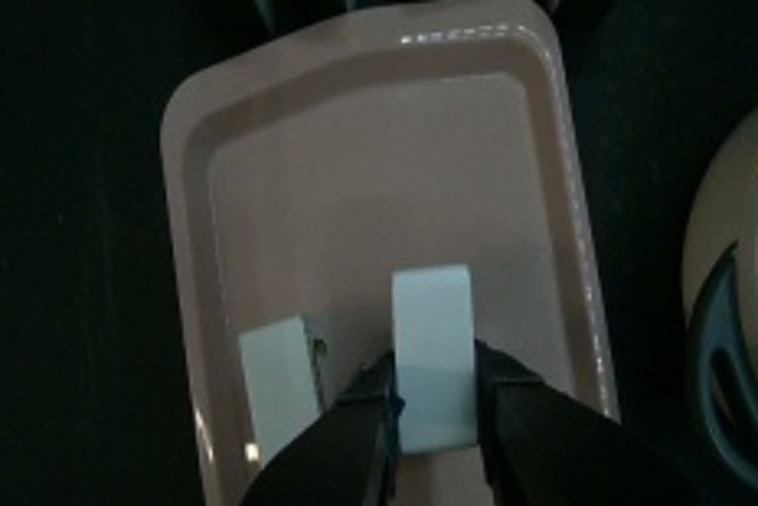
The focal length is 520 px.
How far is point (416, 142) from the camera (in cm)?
20.6
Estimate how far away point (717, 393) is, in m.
0.16
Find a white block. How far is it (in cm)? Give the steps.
Position in the image: (432, 308)
Edges: (396, 361), (471, 357)
Apparent span = sqrt((471 - 396)^2 + (361 - 357)^2) = 75 px
True span ≈ 1.9 cm
Depth = focal length * true span / apparent span = 520 * 1.9 / 75 = 13.2 cm
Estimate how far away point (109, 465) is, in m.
0.20
